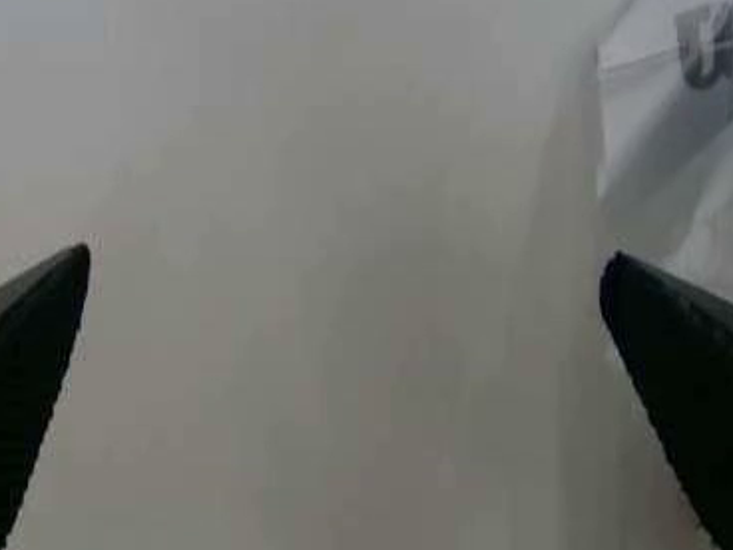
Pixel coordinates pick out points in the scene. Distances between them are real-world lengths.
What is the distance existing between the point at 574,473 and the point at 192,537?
0.282m

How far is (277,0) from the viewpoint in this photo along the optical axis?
400mm

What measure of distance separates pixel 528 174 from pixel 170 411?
275mm

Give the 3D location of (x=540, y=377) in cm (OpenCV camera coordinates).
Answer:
(11.9, 5.4, 46.7)

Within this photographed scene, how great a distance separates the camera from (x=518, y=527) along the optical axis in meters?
0.492

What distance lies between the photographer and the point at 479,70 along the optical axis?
1.377 feet

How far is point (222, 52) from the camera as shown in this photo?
403 mm

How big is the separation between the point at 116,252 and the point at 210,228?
0.066m

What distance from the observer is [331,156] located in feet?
1.389

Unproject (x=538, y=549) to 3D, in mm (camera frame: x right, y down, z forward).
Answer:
(125, 152, 496)

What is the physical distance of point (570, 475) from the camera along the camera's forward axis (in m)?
0.484

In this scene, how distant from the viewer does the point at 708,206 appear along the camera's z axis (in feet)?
1.245

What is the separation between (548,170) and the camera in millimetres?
437

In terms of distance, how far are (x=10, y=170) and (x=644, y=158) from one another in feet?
1.334

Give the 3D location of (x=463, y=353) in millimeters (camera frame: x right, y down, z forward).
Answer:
(65, 41, 459)

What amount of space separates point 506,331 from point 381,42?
6.70 inches

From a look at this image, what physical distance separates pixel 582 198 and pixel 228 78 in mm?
239

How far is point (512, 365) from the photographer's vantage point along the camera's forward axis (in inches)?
18.27
